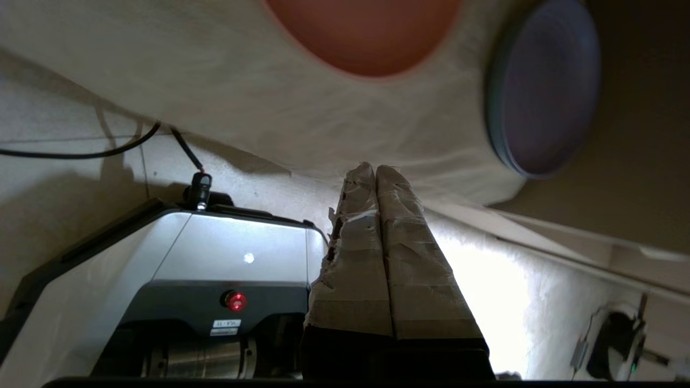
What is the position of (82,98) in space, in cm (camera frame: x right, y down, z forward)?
(-41.2, -15.8, 53.8)

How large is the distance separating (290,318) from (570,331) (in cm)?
238.9

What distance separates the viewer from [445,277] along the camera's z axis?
87 millimetres

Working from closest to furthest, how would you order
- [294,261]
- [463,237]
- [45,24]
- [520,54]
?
[45,24] < [520,54] < [294,261] < [463,237]

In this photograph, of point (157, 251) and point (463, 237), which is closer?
point (157, 251)

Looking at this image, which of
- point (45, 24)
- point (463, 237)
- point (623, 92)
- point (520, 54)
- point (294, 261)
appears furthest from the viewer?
point (463, 237)

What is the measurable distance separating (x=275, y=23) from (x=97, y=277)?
357mm

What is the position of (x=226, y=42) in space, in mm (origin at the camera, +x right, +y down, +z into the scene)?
(-72, -94, 207)

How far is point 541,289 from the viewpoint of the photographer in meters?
1.814

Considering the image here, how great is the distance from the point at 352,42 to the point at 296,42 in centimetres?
4.9

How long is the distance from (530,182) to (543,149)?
0.064 metres

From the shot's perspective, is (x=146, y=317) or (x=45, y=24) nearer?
(x=45, y=24)

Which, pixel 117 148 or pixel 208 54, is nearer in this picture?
pixel 208 54

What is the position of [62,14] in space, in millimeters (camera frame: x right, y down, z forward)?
(-150, -97, 182)

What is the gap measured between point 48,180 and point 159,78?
18.07 inches

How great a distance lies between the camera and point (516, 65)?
0.373 meters

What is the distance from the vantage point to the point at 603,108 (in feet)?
1.440

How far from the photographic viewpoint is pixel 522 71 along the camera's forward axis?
384 millimetres

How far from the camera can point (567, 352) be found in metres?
2.326

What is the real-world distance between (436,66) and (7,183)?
61.4 cm

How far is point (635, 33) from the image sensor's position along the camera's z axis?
43.0 cm

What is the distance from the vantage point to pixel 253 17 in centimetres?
20.5

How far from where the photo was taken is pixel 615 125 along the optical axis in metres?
0.426
